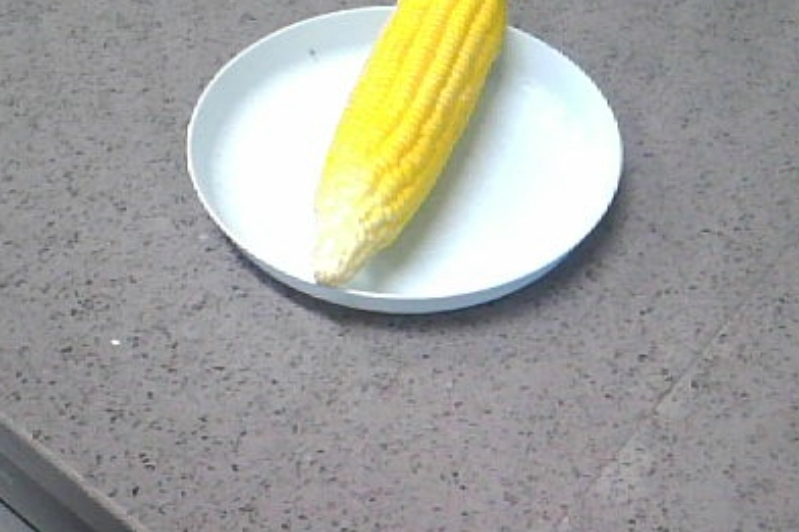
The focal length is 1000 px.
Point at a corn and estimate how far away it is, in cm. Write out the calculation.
Pixel: (418, 86)
Edge pixels: (350, 102), (452, 149)
Span in pixels = √((452 − 350)² + (149 − 102)²) = 112 px
Real span ≈ 4.5 cm
Distance from the camera = focal length × real span ÷ span in pixels = 1000 × 4.5 ÷ 112 = 40.2 cm
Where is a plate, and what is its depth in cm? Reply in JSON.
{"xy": [528, 184], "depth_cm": 43.6}
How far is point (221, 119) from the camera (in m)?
0.444
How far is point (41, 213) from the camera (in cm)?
42.5
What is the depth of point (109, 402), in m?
0.371
